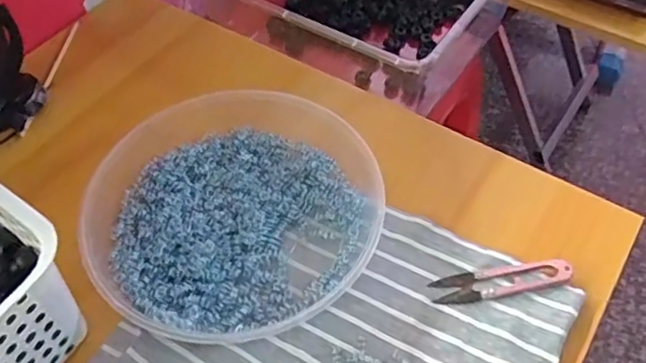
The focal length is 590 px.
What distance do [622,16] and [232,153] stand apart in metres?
0.48

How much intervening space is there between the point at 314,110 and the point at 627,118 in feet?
3.27

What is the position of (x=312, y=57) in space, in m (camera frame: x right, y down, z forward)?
(-0.013, -0.151, 0.715)

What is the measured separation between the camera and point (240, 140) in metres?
0.52

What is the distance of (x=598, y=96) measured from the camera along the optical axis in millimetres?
1347

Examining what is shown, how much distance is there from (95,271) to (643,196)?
1.07 metres

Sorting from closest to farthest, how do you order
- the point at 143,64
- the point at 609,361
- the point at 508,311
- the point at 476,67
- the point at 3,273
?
the point at 3,273
the point at 508,311
the point at 143,64
the point at 476,67
the point at 609,361

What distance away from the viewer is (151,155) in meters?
0.51

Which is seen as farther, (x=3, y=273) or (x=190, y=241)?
(x=190, y=241)

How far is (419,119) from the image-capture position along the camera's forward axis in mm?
549

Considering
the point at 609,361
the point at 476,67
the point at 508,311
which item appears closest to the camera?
the point at 508,311

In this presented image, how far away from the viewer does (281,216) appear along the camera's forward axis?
477mm

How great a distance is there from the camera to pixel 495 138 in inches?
49.04

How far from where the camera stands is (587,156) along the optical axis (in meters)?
1.22

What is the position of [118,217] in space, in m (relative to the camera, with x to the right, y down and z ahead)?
(-0.167, 0.030, 0.477)

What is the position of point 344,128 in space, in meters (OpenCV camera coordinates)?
(0.018, -0.046, 0.505)

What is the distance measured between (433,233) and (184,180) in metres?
0.21

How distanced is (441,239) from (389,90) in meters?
0.26

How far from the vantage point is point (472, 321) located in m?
0.43

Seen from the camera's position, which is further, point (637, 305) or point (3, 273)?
point (637, 305)

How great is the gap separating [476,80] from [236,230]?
0.42 meters

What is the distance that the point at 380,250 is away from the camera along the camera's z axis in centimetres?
46.7
